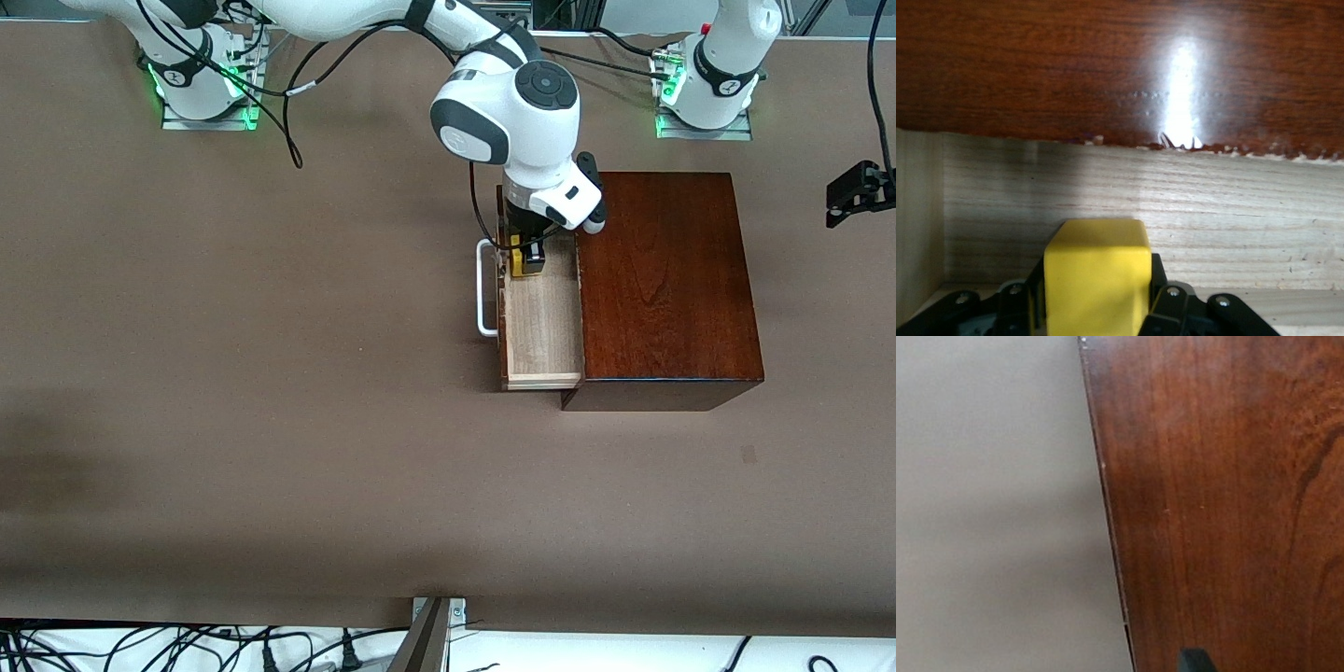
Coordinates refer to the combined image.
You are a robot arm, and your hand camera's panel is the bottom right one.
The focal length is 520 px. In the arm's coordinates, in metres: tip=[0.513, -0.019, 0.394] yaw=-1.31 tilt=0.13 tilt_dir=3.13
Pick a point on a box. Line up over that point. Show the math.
Box: pixel (1296, 480)
Spot straight below the gripper: (1060, 451)
Error right in the picture ≈ 0.162 m
Error up in the picture ≈ 0.013 m (measured in the arm's xy plane; from this camera angle, the point appears below the landing spot)
Picture right, in the arm's axes = (cos(yaw), sin(yaw)) = (cos(-1.31), sin(-1.31)) = (0.258, -0.966)
Picture up, in the arm's axes = (-sin(yaw), cos(yaw)) = (0.966, 0.258)
Move = error right × picture right + error up × picture up = 0.162 × (0.258, -0.966) + 0.013 × (0.966, 0.258) = (0.054, -0.153) m
Goal = tip + move = (0.513, -0.019) + (0.054, -0.153) = (0.567, -0.172) m
Length of the move = √(0.054² + (-0.153)²) = 0.162 m
Lined up before moving (within 0.02 m)? 0.162 ≥ 0.02, so no
